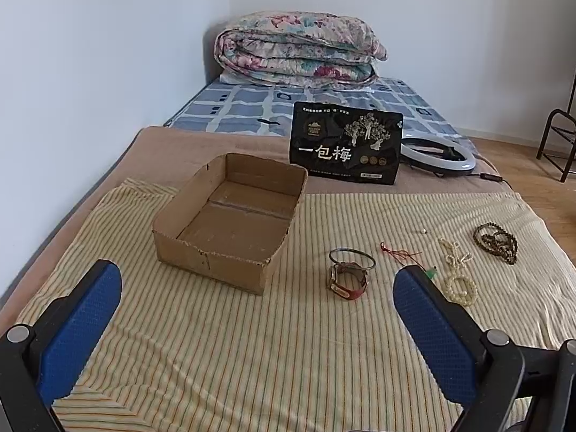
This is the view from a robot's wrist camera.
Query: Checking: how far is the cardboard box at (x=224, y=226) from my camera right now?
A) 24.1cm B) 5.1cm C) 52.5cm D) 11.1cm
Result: C)
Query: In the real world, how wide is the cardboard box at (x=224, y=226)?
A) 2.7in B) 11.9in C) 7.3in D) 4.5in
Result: C)
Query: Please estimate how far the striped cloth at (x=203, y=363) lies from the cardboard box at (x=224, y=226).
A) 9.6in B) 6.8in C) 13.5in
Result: A)
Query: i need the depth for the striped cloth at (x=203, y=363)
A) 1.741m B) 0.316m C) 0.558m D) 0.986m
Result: B)
